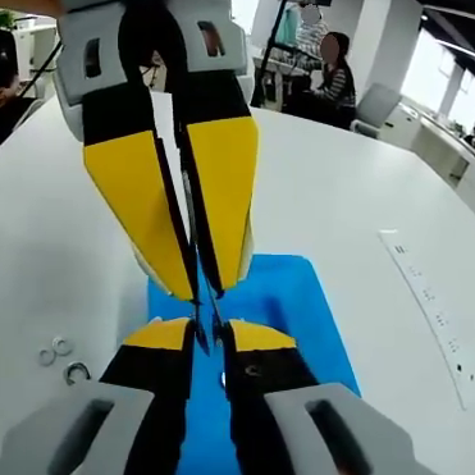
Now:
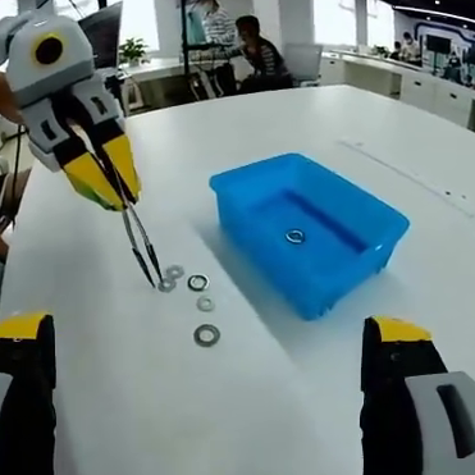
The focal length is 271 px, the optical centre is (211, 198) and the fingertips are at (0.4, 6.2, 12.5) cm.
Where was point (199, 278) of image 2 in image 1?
[82, 371]
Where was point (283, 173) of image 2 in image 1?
[282, 275]
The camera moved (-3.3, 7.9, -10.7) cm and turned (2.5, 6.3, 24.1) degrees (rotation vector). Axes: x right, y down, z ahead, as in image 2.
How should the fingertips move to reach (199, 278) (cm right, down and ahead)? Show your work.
Same point in image 1: (82, 371)
Lens distortion: too large to triangulate
Depth by eye ≈ 23.1 cm
Right of the camera ≈ -1.1 cm
Down from the camera ≈ 7.0 cm
Offset = (right, down, depth) - fingertips = (-1.1, 7.0, 23.1) - (0.4, 6.2, 12.5) = (-1.5, 0.8, 10.6) cm
If I closed now, would that point be between the fingertips? no
